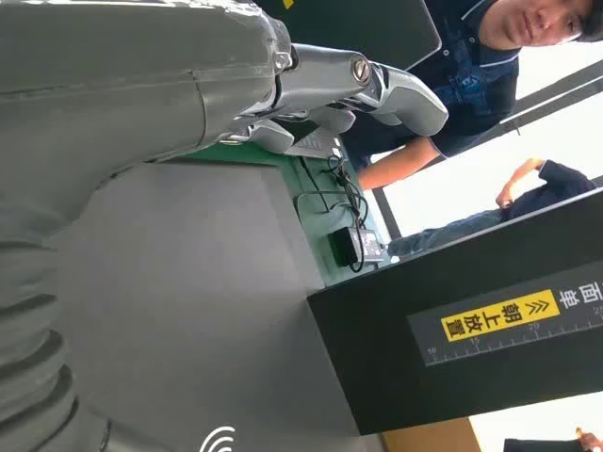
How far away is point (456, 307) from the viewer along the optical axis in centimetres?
34.7

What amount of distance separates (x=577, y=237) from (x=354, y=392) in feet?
0.819

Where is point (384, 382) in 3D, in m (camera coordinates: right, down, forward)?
(0.081, 0.153, 0.386)

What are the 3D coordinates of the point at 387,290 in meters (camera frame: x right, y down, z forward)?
(0.082, 0.061, 0.377)

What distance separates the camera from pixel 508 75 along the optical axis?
98.1 cm

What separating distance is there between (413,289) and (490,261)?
7.3 centimetres

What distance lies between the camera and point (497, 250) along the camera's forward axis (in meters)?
0.327

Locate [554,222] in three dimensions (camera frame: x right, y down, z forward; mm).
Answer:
(201, -3, 304)

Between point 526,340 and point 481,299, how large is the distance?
48 mm

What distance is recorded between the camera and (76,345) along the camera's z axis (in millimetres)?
211

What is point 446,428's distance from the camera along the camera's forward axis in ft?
1.422

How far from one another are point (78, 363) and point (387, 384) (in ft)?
0.905

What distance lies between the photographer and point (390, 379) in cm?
38.3

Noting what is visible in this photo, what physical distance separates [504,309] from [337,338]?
6.38 inches

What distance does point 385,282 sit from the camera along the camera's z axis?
37.7 cm

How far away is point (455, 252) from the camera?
1.126ft

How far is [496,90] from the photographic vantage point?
3.286 ft
